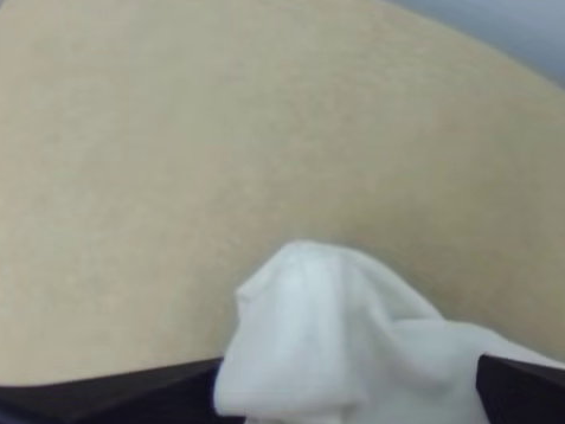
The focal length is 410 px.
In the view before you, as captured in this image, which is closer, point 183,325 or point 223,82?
point 183,325

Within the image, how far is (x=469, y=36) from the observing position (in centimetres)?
20.1

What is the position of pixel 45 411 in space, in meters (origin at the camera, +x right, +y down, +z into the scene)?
(-0.036, 0.026, 0.047)

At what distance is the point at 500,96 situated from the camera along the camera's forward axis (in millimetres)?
190

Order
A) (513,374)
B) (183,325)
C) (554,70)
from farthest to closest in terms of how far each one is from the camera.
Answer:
(554,70)
(183,325)
(513,374)

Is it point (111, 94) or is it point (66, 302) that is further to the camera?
point (111, 94)

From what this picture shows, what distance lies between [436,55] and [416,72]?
0.019 metres

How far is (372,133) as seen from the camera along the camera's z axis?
181 millimetres

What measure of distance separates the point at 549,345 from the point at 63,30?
0.312 m

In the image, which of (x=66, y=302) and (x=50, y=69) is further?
(x=50, y=69)

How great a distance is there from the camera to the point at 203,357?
6.04 inches

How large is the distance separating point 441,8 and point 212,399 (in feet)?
0.761

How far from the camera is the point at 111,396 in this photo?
59 millimetres

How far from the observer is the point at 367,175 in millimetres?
175

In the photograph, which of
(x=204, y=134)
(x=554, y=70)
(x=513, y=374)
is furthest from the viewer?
(x=554, y=70)

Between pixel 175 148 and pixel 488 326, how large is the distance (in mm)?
159

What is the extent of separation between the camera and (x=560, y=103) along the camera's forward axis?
0.627ft

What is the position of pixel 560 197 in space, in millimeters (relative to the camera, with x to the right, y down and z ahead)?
(141, -11, 174)

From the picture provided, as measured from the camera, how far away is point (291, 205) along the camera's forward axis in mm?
171

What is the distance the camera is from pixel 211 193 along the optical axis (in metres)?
0.172

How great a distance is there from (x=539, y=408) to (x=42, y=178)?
0.212 metres

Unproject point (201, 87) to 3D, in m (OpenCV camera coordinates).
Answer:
(-0.040, -0.059, 0.187)

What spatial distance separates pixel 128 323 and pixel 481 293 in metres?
0.152
